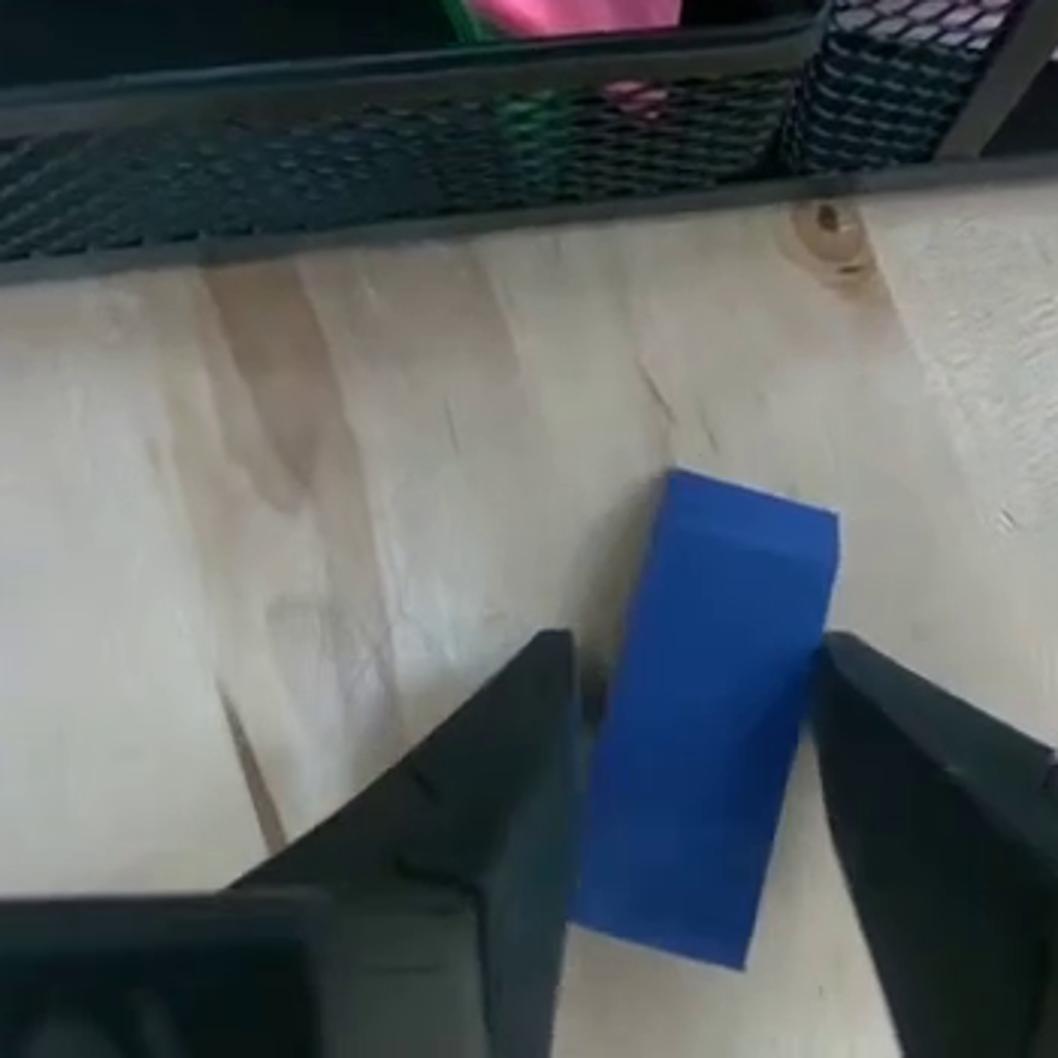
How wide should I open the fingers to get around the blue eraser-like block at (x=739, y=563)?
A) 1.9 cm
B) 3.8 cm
A
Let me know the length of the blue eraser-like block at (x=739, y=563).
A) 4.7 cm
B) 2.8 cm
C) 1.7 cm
A
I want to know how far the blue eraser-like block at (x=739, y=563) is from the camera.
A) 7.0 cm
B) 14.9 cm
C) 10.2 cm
C
